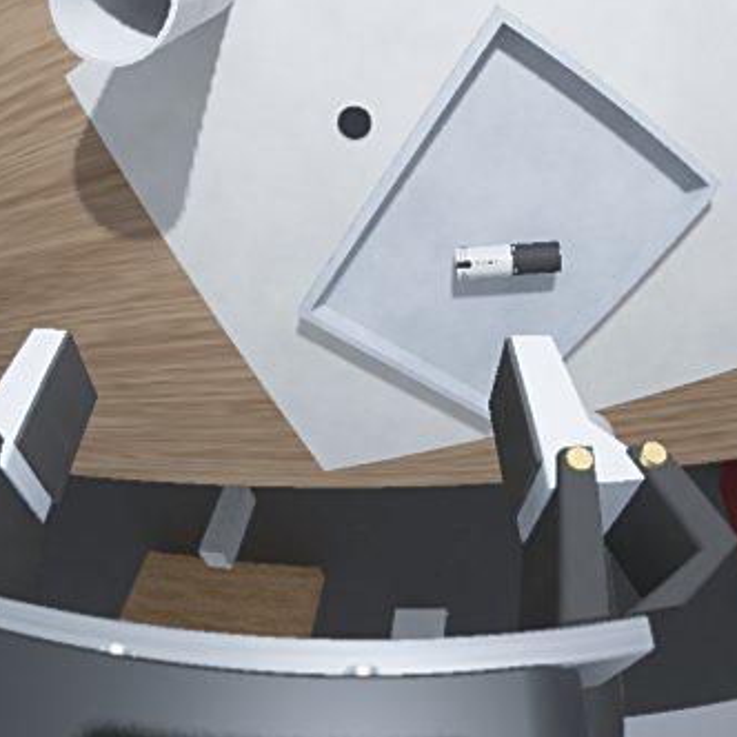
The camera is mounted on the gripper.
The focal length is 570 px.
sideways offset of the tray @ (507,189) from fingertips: Right by 115 millimetres
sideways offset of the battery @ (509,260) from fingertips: Right by 117 millimetres
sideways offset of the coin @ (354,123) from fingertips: Right by 16 millimetres
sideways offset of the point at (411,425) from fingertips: Right by 68 millimetres
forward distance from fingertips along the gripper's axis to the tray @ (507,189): 236 millimetres
